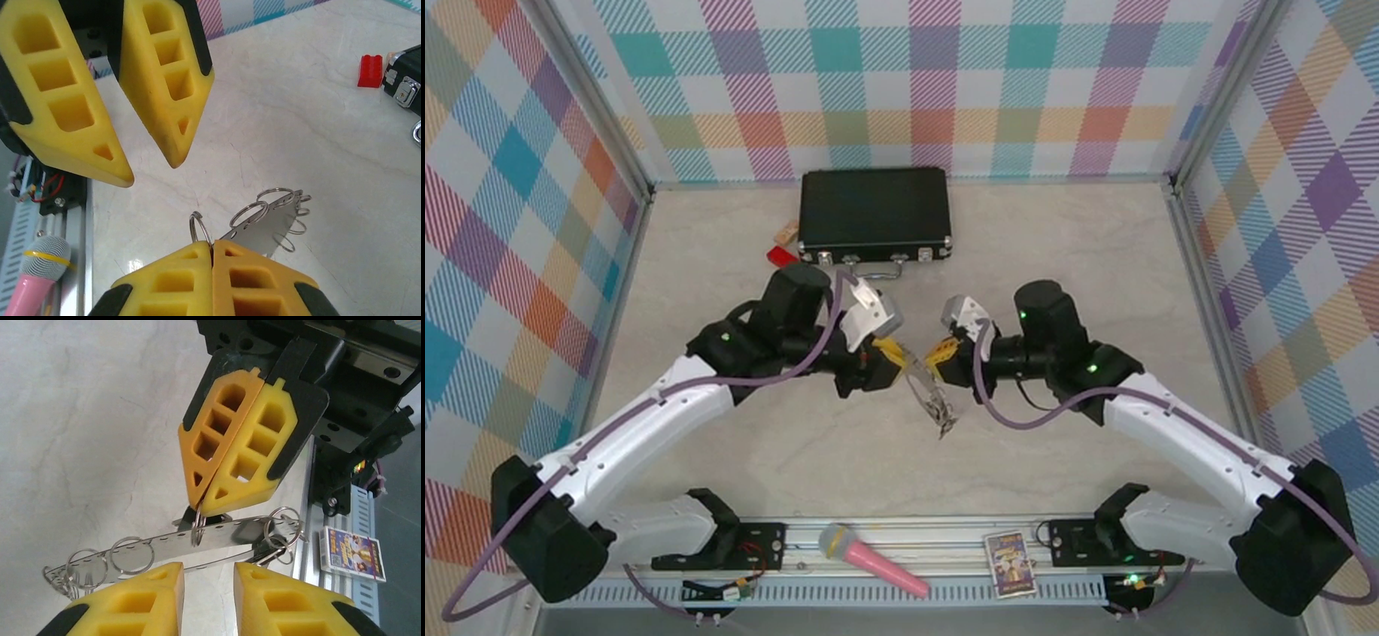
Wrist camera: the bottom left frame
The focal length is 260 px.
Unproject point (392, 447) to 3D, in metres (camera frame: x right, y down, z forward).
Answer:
(0.248, -0.042, 0.342)

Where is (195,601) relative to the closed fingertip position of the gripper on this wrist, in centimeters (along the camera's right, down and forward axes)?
(-1.4, 10.6, 20.4)

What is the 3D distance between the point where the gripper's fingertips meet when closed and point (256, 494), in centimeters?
3.8

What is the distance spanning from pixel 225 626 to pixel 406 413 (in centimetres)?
33.8

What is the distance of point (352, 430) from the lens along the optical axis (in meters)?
0.13

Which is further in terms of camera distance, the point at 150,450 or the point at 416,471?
the point at 416,471

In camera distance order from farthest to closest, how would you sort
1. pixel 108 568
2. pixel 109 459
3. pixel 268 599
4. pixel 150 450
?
pixel 150 450
pixel 109 459
pixel 108 568
pixel 268 599

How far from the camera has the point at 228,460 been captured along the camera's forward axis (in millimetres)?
109

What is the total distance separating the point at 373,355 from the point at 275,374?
3.9 cm

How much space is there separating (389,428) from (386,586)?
0.735 ft

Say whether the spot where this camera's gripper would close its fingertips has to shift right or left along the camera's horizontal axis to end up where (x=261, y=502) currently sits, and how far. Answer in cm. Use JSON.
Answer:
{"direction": "right", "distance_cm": 2.3}

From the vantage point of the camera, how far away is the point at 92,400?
0.40m

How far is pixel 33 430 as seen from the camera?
0.35 m

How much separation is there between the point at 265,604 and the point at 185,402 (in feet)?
1.37

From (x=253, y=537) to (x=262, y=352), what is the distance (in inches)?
3.32

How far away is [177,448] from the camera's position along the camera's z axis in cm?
39.5

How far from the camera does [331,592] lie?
69mm

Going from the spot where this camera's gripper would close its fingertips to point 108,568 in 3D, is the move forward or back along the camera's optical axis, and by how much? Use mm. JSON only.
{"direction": "forward", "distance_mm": 46}

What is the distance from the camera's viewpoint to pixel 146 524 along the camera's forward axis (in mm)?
327

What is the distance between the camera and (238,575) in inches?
3.18

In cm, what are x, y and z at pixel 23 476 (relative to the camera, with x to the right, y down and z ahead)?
(-22.7, -0.2, 31.6)

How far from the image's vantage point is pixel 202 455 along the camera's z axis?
12.1 centimetres

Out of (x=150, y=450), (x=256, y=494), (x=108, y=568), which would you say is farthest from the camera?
(x=150, y=450)

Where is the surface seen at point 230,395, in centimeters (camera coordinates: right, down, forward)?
(1.0, -3.6, 11.1)

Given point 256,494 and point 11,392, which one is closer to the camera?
point 256,494

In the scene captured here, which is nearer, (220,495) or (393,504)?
(220,495)
